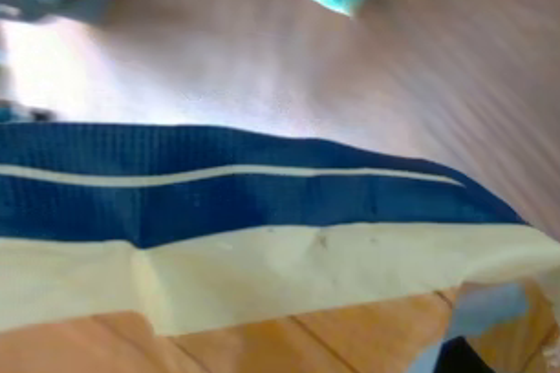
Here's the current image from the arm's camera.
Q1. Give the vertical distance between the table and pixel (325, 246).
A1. Approximately 7.1 inches

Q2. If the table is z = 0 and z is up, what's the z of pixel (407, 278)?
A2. Approximately 6.9 inches

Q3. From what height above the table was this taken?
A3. Approximately 9.3 inches

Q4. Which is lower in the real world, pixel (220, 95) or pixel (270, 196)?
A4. Pixel (220, 95)

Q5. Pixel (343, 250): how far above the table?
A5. Approximately 7.0 inches

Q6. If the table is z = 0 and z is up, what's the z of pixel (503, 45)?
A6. Approximately 0.0 inches

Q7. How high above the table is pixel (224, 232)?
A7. Approximately 7.5 inches

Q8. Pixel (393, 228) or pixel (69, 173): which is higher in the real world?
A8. Pixel (69, 173)

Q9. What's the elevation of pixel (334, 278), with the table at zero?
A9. Approximately 7.1 inches

